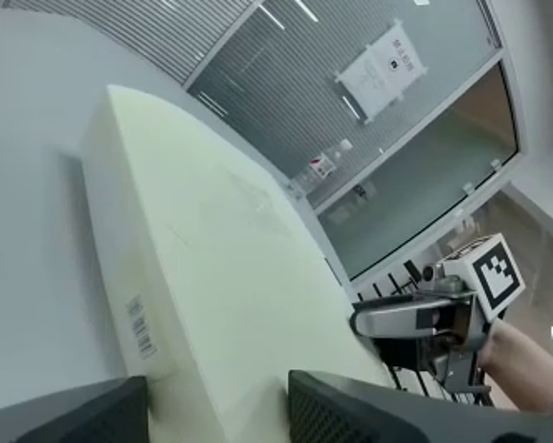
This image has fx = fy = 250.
Operator: Tell me the distance between the point at (413, 92) and the point at (135, 412). I need it in millimeters. Digits only.
Robot: 1779
Operator: Tell me the distance between the point at (337, 385) and the point at (370, 368). I need it in millimeters. Digits only.
Robot: 132
Operator: Tell me the distance between the point at (132, 237) and the point at (235, 368). I need it in millimeters. Digits only.
Robot: 72
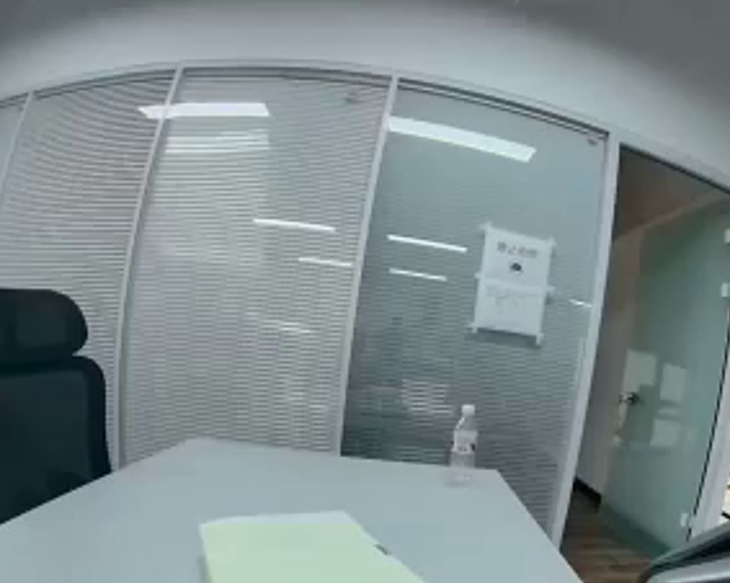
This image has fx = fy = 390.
Operator: Tell me the distance between the point at (282, 481) and the point at (452, 238). I need it in millimeters. Digits only.
Robot: 1245
Operator: Tell me the distance between the point at (682, 316) and the point at (158, 488). I need it in millimeters. Digits only.
Robot: 2591
Operator: Tell me the distance between the point at (715, 398) and the point at (679, 452). I need it in millimeters. Digits only.
Robot: 395
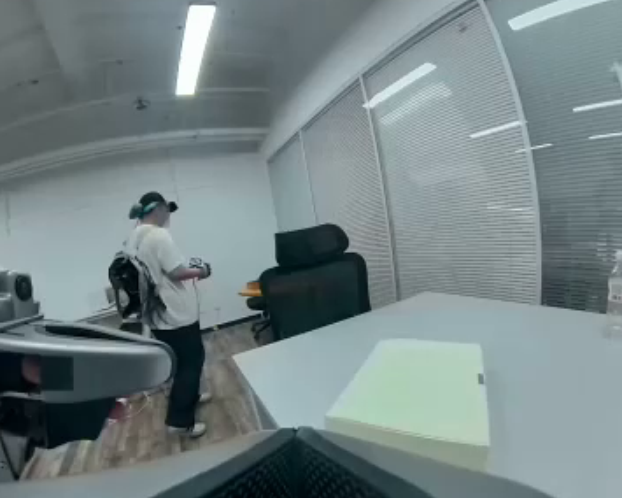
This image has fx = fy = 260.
Operator: Tell me the distance between the point at (496, 151) and the point at (482, 320). I need it in millimeters. Digits only.
Robot: 1043
Operator: Tell me the distance between the point at (528, 293) and the point at (195, 155). I need it in millimeters. Digits only.
Robot: 4130
Operator: Tell me the distance between the point at (323, 97) and the point at (254, 274). I need it in millimeters. Digits only.
Robot: 2542
